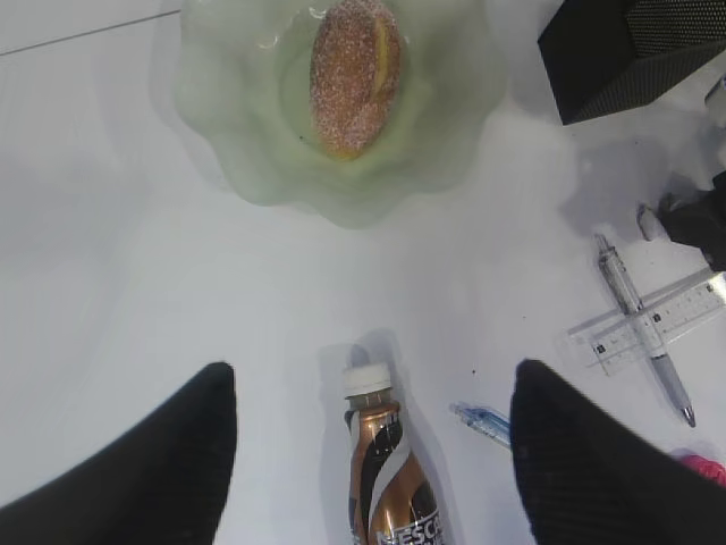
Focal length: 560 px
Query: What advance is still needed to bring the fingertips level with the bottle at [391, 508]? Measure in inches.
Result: ~6.3 in.
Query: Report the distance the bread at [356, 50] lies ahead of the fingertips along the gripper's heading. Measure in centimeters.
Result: ~28.2 cm.
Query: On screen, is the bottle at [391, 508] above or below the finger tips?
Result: Below.
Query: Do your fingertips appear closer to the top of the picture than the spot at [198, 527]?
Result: Yes.
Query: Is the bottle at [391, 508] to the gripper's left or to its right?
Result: Right.
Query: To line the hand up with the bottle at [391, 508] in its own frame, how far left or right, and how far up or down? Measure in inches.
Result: 0.5 in right, then 7.5 in down.
